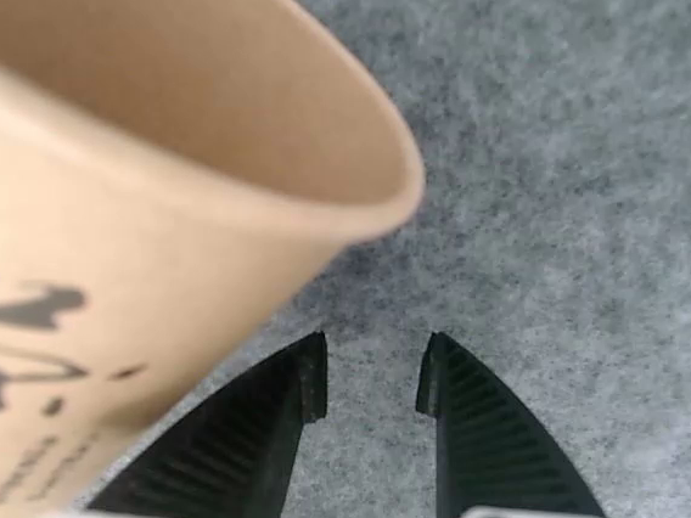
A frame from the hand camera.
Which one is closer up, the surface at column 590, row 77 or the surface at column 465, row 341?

the surface at column 590, row 77

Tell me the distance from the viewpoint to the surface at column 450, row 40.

10.3 centimetres

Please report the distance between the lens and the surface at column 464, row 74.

10.5 centimetres

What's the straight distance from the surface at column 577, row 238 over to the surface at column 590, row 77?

3.3 centimetres

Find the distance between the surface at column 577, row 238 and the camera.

11.6 centimetres

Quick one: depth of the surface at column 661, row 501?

14.2 centimetres

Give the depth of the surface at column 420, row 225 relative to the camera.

11.6 centimetres

